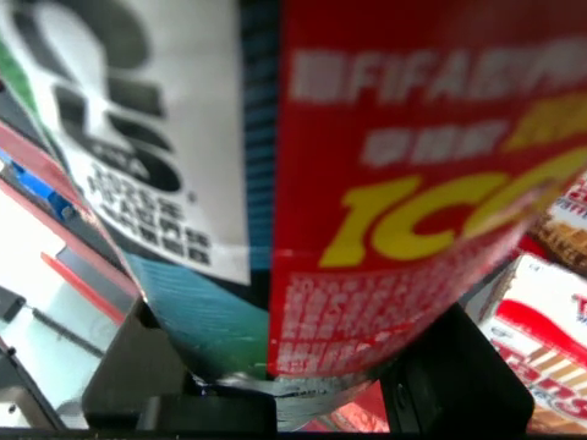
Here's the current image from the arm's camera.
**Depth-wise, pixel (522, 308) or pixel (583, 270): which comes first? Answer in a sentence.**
Pixel (522, 308) is closest.

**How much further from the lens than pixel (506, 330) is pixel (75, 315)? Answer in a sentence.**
That's about 141.9 centimeters.

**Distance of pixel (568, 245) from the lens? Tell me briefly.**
Somewhere near 35.0 centimeters.

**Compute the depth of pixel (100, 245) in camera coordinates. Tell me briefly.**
Somewhere near 84.2 centimeters.

